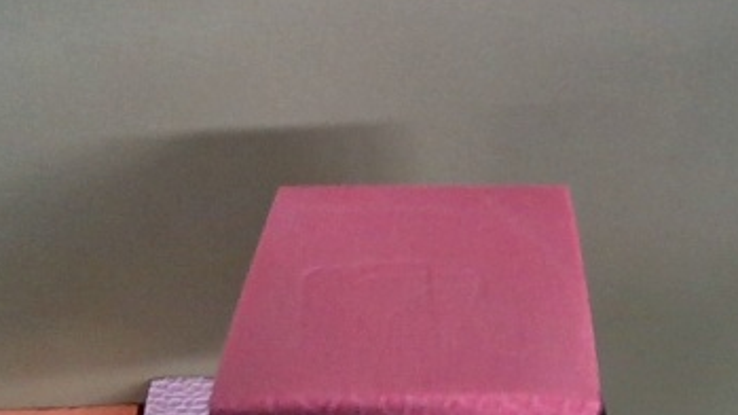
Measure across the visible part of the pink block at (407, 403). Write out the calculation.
Actual span ≈ 5.8 cm
Endpoints: (212, 403), (599, 403)
Span in the image = 599 - 212 = 387 px
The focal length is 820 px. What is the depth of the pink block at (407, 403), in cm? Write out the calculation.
Distance = focal length * actual span / span in the image = 820 * 5.8 / 387 = 12.3 cm
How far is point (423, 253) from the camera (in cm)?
15.3
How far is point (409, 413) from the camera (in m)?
0.12
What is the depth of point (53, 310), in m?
0.25
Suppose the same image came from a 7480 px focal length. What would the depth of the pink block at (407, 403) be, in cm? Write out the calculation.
Distance = focal length * actual span / span in the image = 7480 * 5.8 / 387 = 112.1 cm
